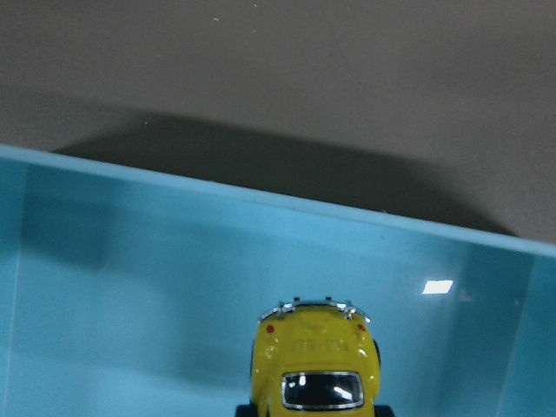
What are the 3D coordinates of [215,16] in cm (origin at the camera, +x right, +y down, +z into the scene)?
(-3.9, -11.8, 24.8)

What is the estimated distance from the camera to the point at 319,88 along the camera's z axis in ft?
0.830

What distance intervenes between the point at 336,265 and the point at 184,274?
97mm

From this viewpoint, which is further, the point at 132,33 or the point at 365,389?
the point at 132,33

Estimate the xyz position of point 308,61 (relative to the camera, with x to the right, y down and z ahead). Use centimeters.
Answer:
(1.9, -9.1, 25.1)

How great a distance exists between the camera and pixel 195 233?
253mm

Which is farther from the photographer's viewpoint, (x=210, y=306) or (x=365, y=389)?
(x=210, y=306)

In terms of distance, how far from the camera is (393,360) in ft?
0.853

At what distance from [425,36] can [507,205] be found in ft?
0.392

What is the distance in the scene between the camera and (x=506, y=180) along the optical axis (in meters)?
0.256

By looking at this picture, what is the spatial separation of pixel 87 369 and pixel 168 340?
2.32 inches

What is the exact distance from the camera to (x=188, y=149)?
25.5cm

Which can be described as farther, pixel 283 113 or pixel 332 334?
pixel 283 113

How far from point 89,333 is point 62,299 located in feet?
0.092

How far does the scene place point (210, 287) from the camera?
25.6cm

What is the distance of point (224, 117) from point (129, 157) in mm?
65

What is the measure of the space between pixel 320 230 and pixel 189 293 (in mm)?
92

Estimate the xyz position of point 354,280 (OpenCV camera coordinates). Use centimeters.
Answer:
(4.8, 4.7, 25.5)

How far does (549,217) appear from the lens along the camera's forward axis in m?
0.256

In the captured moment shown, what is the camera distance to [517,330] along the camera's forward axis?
0.256m

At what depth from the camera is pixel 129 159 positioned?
9.99 inches
